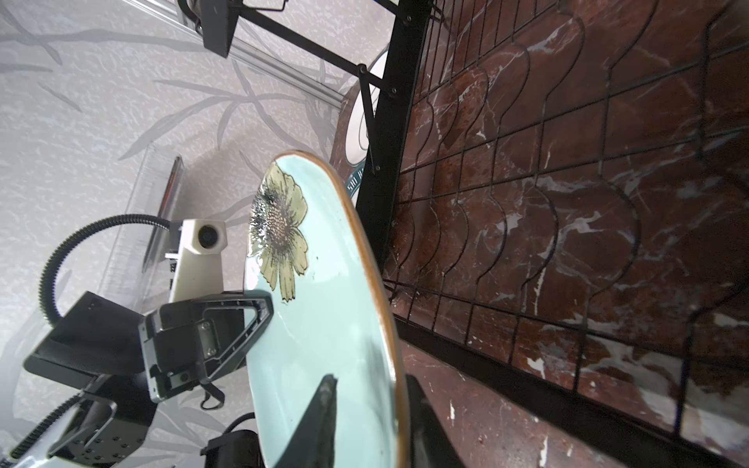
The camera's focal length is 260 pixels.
lateral offset of the plate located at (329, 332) from the gripper fingers?

left: 2.1 cm

How far does the arm still need to advance before the fingertips are even with the plate?

4.6 cm

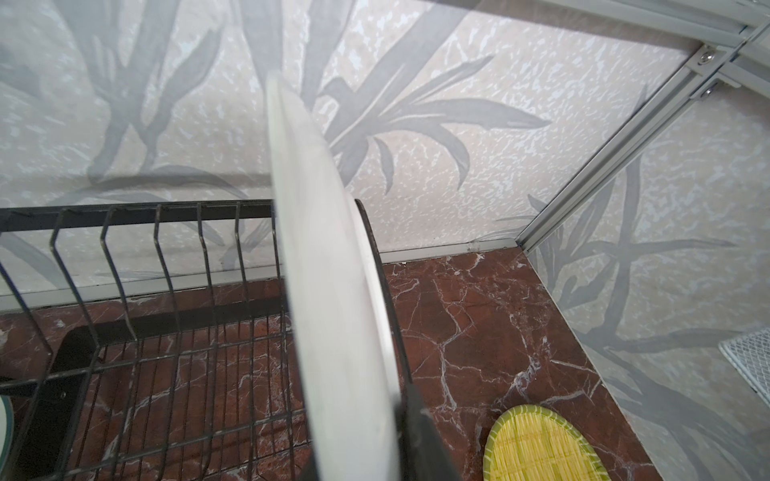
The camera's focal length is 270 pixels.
lateral offset of the black dish rack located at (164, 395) from the gripper fingers?

left: 25.5 cm

How far does the arm still need to advance before the fingertips are even with the black dish rack?

14.9 cm

